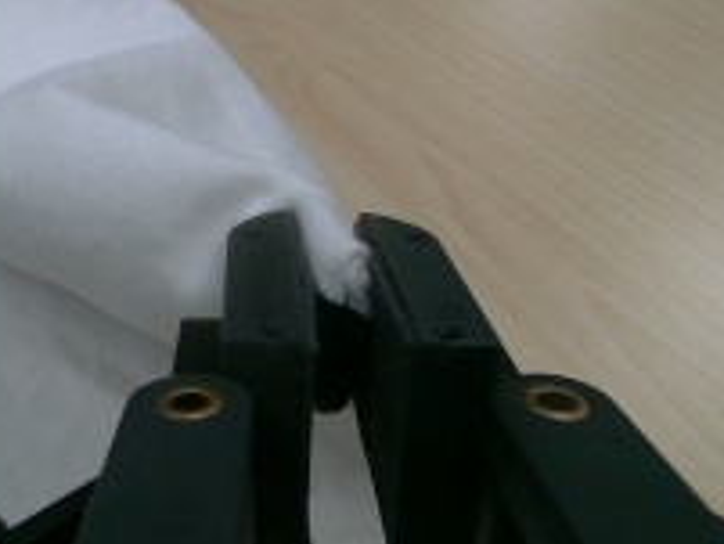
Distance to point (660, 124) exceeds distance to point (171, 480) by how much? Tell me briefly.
It's 30.0 cm farther away.
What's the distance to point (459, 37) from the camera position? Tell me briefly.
Around 38.6 cm.
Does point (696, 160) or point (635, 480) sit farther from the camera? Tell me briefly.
Farther: point (696, 160)
